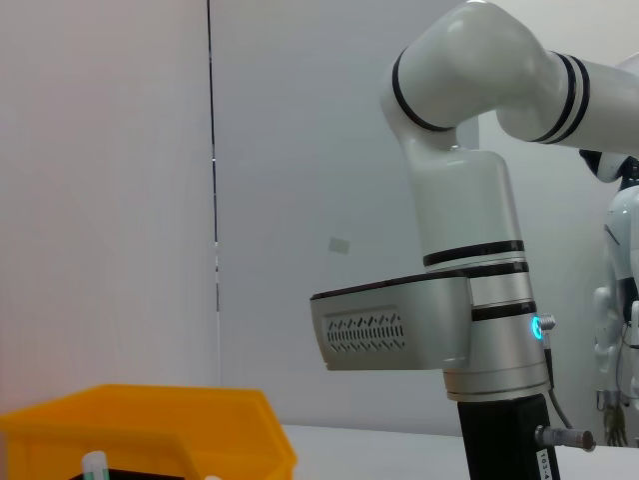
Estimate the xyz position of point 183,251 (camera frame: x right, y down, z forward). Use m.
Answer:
(-0.183, 0.012, 0.860)

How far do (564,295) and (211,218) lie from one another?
1.829 m

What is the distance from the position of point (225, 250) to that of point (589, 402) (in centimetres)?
190.2

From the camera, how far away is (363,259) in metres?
0.875

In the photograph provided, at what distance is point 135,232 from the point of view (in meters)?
0.762

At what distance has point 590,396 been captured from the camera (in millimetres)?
2314

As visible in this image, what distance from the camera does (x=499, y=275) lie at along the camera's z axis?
1.282 ft

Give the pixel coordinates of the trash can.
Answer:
(150, 429)

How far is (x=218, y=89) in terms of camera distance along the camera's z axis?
946 mm

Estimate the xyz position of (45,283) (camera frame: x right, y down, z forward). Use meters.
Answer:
(-0.272, 0.041, 0.624)

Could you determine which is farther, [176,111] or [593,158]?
[593,158]

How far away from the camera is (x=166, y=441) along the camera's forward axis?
1.474ft

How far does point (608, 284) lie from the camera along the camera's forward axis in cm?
207.6

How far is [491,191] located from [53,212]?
452 mm

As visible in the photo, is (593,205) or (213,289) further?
(593,205)

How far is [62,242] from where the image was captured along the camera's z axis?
0.648 meters

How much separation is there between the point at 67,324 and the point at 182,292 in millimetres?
219

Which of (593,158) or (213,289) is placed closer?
(213,289)
